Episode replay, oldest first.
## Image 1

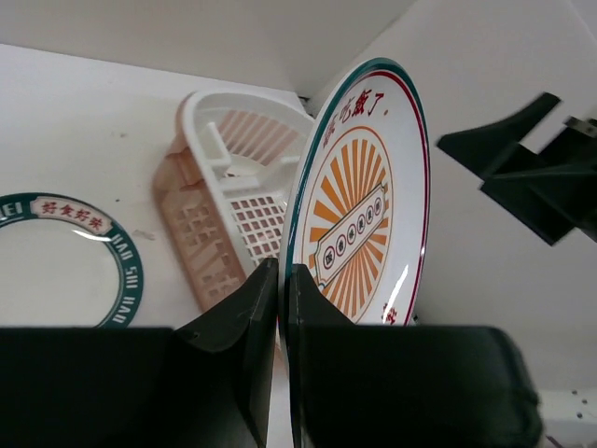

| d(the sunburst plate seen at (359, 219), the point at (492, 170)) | 9.7 inches |
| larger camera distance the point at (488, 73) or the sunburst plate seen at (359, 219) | The point at (488, 73) |
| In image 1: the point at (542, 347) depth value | 30.7 inches |
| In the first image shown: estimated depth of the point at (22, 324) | 14.5 inches |
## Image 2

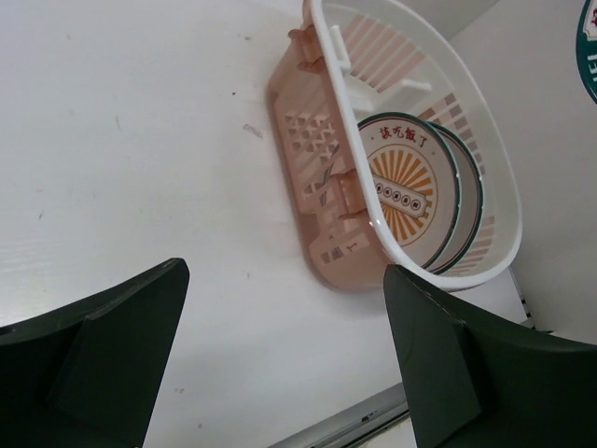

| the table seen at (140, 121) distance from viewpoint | 16.4 inches |
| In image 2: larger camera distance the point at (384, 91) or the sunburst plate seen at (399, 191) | The point at (384, 91) |
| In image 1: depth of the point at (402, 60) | 34.0 inches |
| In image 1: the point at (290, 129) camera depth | 24.9 inches |
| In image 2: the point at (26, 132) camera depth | 13.9 inches |
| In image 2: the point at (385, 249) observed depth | 13.7 inches |
